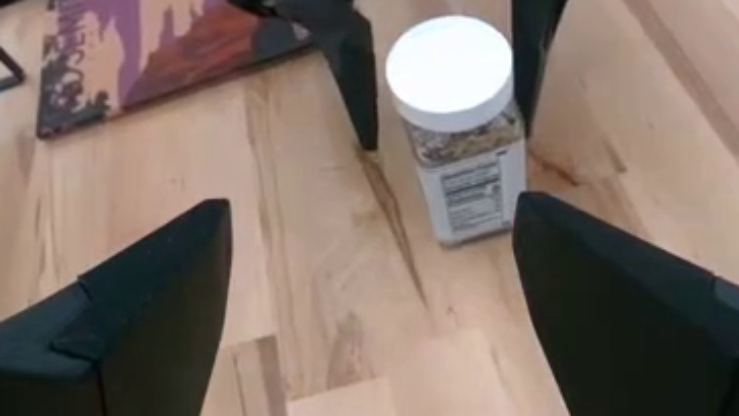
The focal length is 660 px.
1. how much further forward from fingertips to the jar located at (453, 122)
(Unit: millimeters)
About 113 millimeters
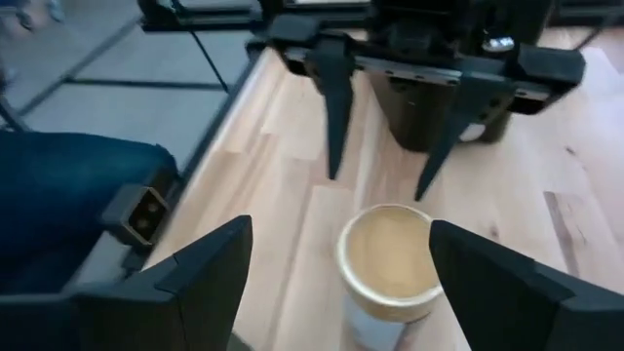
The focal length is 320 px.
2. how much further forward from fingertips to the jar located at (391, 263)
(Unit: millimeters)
About 39 millimeters
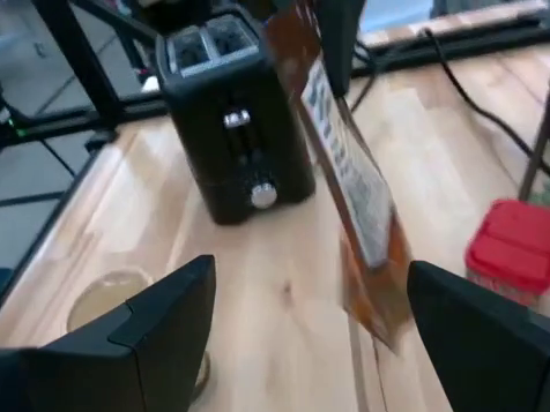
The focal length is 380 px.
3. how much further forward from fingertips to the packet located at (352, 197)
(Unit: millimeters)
About 18 millimeters
